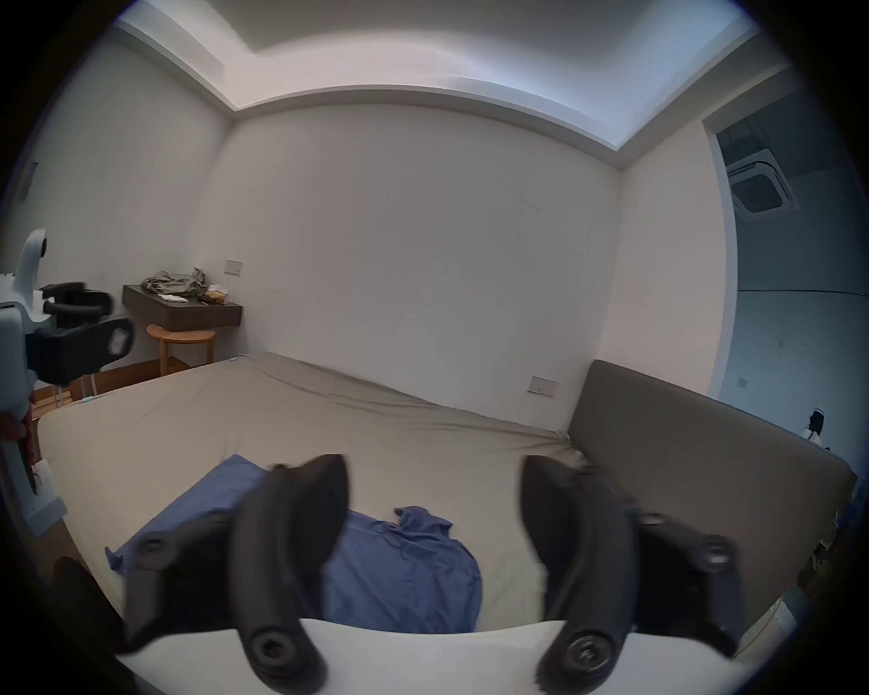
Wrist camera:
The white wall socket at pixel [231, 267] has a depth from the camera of 141.1 cm.
